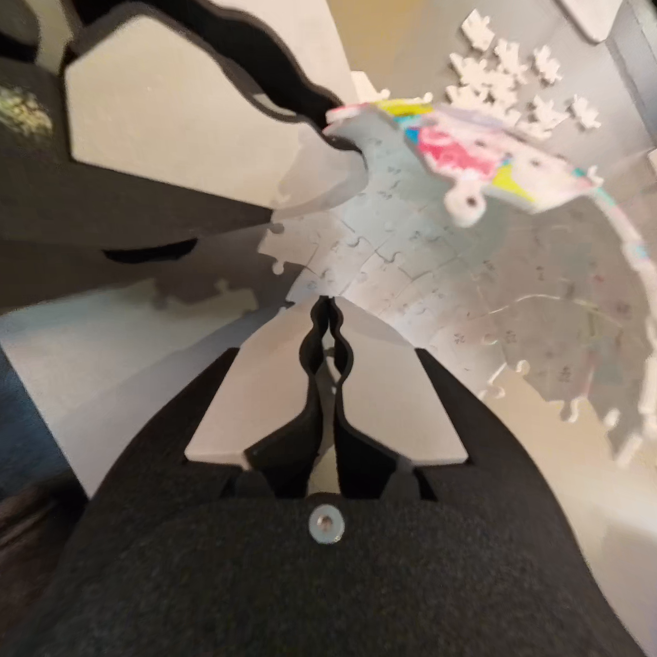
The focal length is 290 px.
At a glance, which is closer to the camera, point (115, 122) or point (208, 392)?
point (115, 122)

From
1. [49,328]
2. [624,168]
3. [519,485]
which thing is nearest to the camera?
[519,485]

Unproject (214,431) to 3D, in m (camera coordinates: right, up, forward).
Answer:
(-0.027, -0.024, 0.069)

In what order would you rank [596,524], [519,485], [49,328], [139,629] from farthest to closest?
[596,524] → [49,328] → [519,485] → [139,629]

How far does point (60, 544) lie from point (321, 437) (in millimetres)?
150

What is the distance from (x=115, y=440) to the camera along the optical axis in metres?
0.111

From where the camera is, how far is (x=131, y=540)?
5.1 centimetres

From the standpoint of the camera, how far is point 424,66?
20.5 centimetres

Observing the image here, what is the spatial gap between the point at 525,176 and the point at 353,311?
0.242 feet

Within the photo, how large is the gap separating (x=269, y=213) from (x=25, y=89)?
0.145ft

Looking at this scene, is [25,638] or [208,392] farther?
[208,392]

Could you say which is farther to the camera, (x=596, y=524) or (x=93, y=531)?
(x=596, y=524)

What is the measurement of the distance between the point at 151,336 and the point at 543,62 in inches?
15.35

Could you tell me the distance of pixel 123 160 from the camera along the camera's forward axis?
0.051 meters

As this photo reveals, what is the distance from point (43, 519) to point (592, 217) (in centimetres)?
25.3

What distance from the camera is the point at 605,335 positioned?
0.217 ft

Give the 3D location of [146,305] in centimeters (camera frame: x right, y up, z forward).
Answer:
(-7.7, 1.0, 12.1)

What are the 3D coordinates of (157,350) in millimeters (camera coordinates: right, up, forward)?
(-71, -9, 121)

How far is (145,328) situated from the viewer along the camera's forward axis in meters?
0.120

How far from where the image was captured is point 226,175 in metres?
0.065

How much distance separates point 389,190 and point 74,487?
0.247 meters

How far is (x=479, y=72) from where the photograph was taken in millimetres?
223

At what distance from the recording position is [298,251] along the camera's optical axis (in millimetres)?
144
